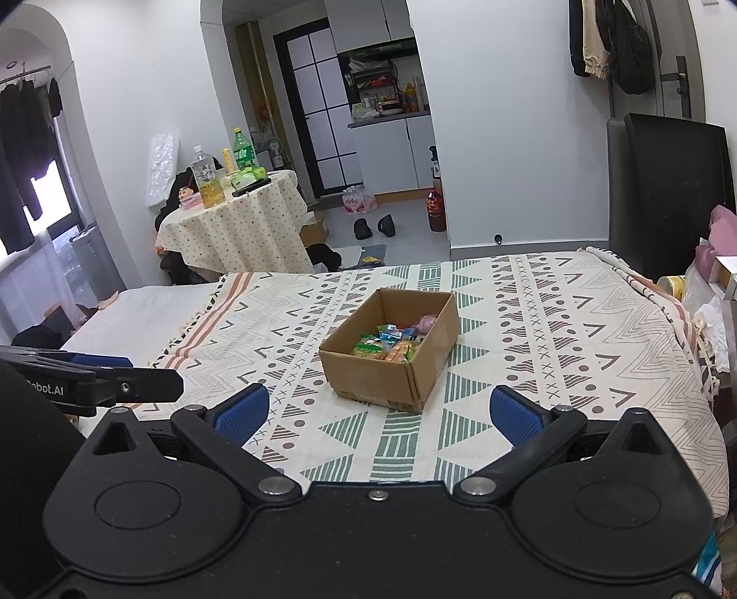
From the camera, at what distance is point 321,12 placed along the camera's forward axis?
240.2 centimetres

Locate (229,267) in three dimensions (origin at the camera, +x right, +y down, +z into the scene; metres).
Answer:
(-0.518, -0.127, 1.115)

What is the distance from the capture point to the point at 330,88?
2907 mm

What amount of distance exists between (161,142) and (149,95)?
34.2 cm

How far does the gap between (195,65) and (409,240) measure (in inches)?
69.75

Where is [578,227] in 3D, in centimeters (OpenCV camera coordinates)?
(106.7, -40.7, 157.1)

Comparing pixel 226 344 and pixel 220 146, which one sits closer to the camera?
pixel 226 344

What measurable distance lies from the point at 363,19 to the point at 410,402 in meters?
3.037

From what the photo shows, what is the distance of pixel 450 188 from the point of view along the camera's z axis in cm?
164.7

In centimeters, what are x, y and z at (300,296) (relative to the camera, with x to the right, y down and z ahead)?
(-20.4, -1.9, 89.3)

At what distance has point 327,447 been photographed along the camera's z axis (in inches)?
18.02

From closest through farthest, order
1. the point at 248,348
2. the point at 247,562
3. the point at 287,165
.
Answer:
the point at 247,562
the point at 248,348
the point at 287,165

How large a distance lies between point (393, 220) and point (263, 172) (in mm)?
1478

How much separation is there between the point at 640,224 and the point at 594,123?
1000 millimetres

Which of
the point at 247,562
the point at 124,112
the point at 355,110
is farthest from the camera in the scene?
the point at 355,110

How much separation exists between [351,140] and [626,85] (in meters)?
2.769

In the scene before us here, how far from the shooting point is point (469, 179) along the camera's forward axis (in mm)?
1596

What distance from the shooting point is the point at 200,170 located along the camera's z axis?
99.8 cm

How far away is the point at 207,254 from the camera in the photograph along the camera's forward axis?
3.701 feet

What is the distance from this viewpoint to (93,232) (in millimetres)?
1657

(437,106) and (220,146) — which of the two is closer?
(437,106)

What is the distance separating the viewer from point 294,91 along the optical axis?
297.4 cm

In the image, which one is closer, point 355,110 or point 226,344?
point 226,344
